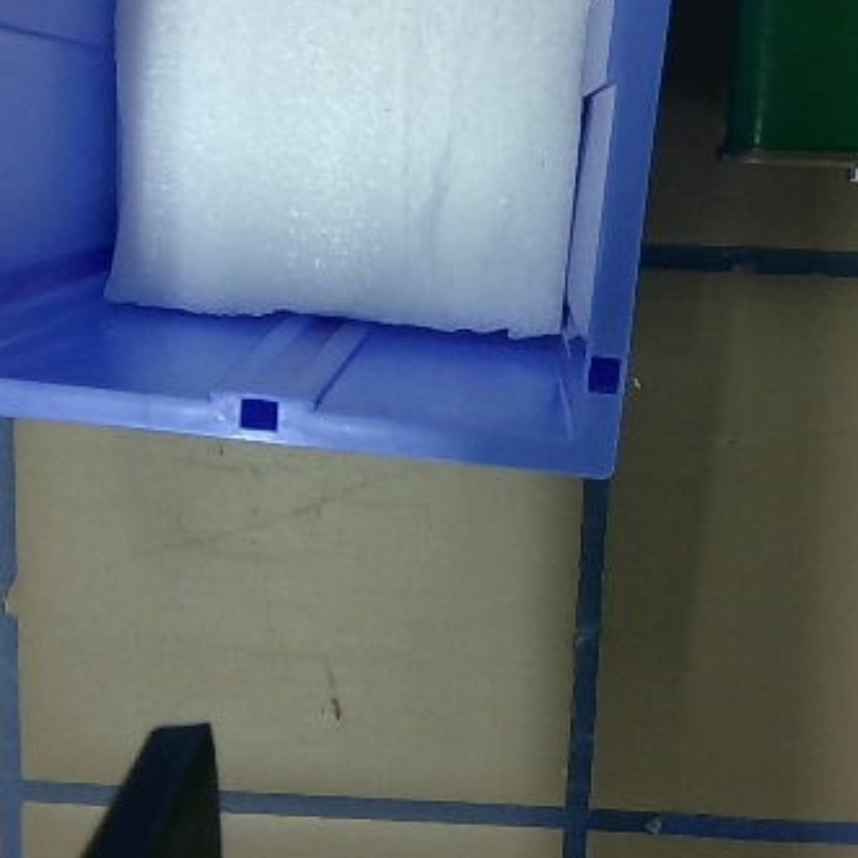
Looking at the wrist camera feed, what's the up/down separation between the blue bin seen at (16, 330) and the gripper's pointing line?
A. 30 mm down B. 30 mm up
B
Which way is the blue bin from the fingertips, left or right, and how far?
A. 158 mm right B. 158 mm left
B
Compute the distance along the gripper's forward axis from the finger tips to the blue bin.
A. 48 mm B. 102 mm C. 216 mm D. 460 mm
C
